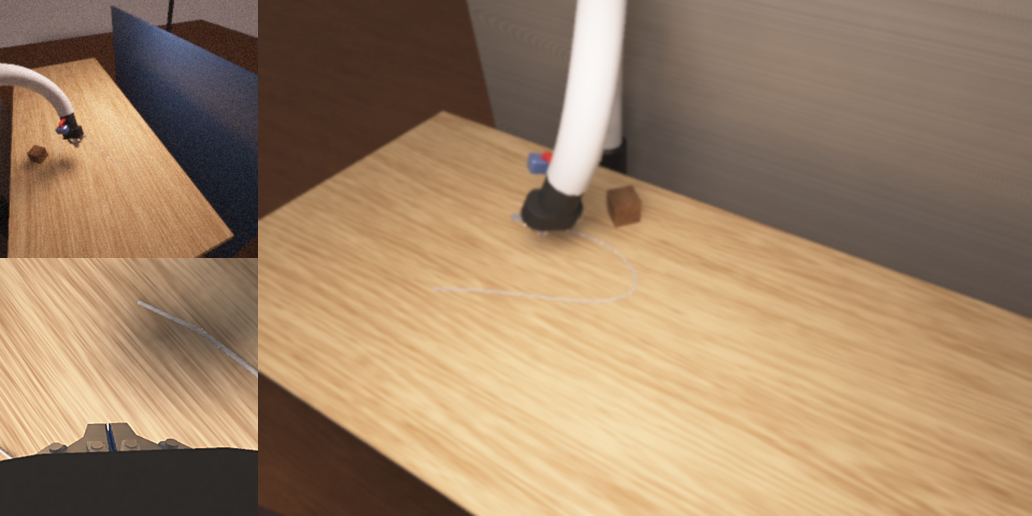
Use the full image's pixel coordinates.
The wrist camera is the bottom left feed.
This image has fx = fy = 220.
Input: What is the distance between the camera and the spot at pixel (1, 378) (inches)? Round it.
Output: 7 in
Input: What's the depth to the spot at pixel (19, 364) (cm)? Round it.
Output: 18 cm
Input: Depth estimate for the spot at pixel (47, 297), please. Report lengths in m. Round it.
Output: 0.17 m
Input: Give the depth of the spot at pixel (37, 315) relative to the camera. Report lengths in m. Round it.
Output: 0.17 m
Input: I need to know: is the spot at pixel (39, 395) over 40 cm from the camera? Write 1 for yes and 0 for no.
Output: 0
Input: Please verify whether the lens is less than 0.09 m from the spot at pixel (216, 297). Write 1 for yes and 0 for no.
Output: 0
